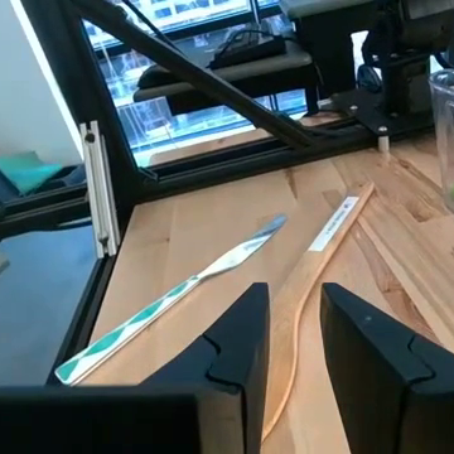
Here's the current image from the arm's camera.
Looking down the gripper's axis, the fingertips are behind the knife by 18.0 centimeters.
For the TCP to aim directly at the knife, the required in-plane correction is 7.7 centimeters to the left and 10.5 centimeters down.
